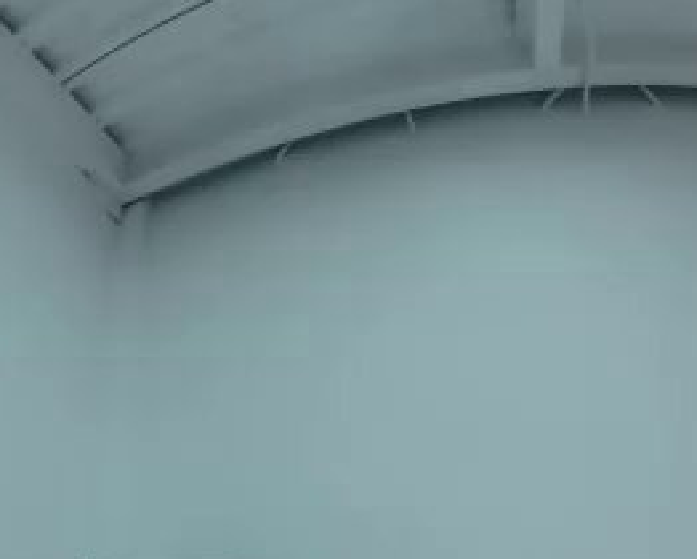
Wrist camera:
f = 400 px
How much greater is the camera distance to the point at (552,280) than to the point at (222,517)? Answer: The point at (552,280) is 0.30 m farther back.
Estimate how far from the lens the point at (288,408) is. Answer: About 1.23 m.
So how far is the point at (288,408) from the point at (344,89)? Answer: Best guess: 1.39 m.
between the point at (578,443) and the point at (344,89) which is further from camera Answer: I'd go with the point at (344,89).
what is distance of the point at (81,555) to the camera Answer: It's about 0.98 m away.
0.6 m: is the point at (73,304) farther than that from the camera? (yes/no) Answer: Yes.
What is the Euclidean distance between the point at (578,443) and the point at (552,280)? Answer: I'd say 0.52 m.
